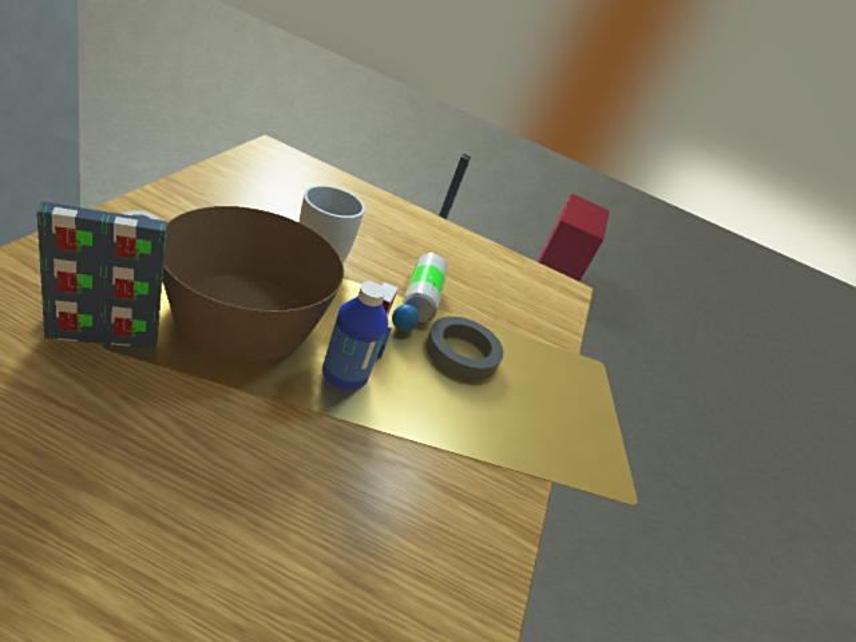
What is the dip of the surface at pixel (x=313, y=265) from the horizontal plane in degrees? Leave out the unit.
76
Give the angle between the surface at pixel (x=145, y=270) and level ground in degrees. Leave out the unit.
90
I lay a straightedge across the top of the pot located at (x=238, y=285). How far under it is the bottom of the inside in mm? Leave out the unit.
97
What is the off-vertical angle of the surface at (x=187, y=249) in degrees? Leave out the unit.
14
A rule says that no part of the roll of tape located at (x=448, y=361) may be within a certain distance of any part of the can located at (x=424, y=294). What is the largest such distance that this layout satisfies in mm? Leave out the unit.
8
